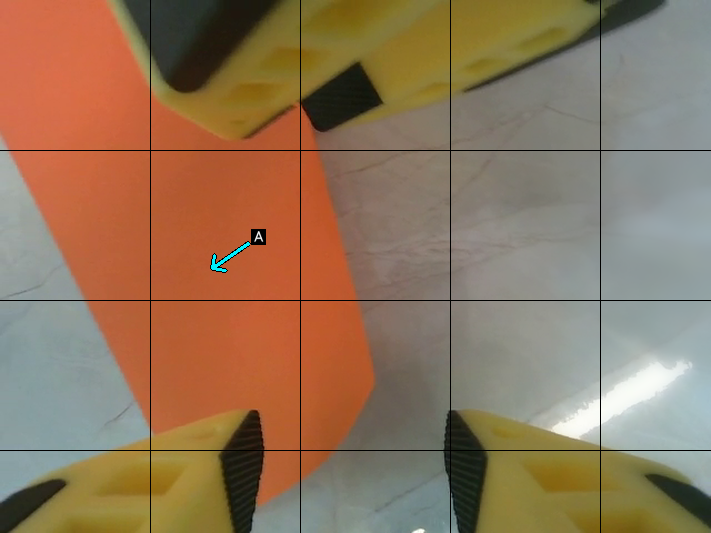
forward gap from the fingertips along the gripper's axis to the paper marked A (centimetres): 4.9
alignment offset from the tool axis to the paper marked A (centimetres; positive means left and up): [4.1, 1.5]
